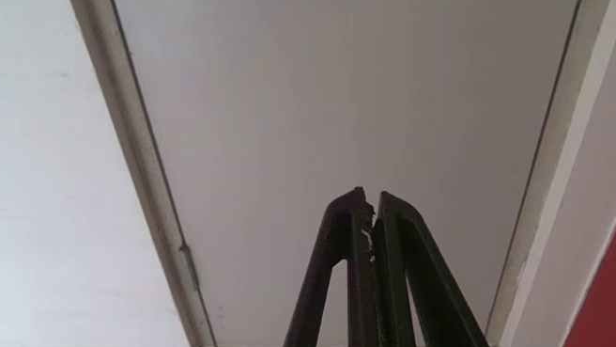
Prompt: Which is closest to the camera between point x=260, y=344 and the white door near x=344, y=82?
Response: The white door near x=344, y=82.

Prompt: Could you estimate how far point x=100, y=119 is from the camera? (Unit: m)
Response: 0.763 m.

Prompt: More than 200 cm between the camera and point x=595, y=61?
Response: Nope.

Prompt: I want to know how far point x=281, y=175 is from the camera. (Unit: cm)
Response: 85.6 cm.

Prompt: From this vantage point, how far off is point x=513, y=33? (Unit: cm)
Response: 71.0 cm.

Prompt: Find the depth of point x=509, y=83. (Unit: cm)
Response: 75.2 cm.

